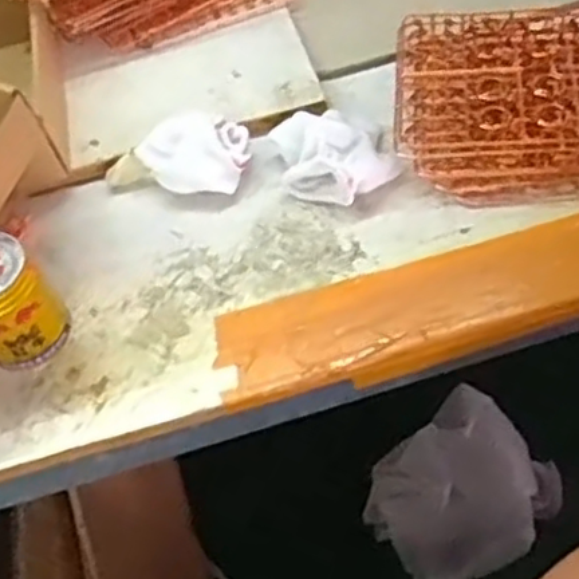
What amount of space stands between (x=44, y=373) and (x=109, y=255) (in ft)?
0.36

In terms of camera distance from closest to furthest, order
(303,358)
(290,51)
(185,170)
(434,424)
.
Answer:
(303,358) → (185,170) → (290,51) → (434,424)

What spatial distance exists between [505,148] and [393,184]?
0.09m

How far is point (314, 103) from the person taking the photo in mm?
721

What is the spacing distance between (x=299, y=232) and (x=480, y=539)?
59.3 cm

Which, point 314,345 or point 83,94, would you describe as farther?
point 83,94

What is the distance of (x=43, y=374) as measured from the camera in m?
0.63

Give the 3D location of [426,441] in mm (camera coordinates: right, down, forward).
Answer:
(183, 202, 1142)

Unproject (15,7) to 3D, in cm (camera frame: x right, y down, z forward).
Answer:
(-23.9, -24.6, 73.7)

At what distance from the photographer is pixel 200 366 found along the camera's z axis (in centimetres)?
61.6

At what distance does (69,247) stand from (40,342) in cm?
11.2

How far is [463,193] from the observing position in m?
0.66

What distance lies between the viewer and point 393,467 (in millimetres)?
1148

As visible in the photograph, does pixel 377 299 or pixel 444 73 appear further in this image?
pixel 444 73

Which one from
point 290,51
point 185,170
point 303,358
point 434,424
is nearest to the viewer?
point 303,358

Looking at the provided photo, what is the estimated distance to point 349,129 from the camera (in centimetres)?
69.0

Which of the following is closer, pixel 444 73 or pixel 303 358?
pixel 303 358

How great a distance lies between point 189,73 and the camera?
2.492 feet

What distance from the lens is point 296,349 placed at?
0.61 metres

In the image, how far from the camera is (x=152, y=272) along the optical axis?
25.97 inches

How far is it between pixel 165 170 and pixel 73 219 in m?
0.09

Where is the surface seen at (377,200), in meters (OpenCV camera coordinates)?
(0.070, -0.071, 0.670)

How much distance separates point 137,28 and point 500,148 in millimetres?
372
